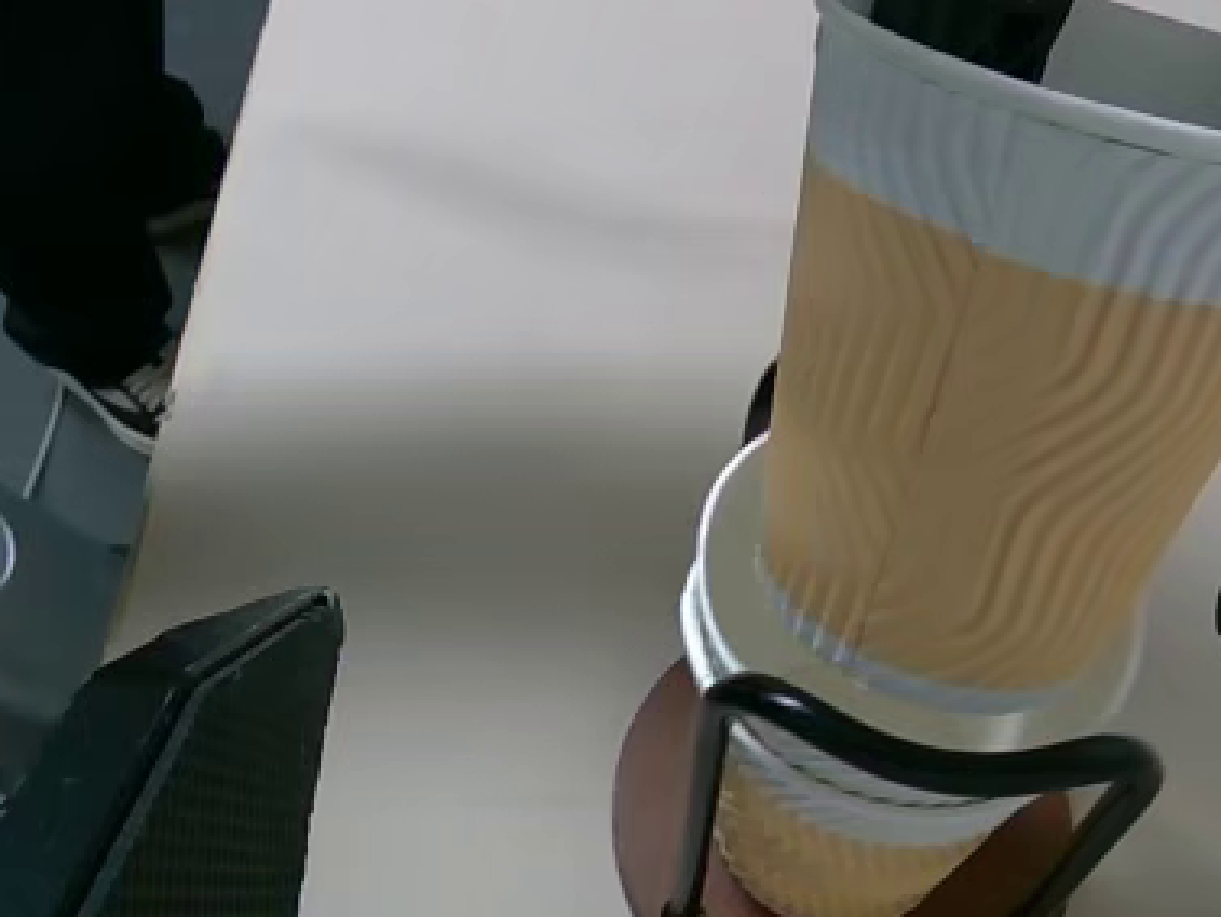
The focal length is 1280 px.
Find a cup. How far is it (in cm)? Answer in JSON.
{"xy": [1054, 283], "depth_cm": 14.5}
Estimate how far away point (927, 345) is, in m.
0.158
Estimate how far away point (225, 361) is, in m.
0.390
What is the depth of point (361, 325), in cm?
40.2
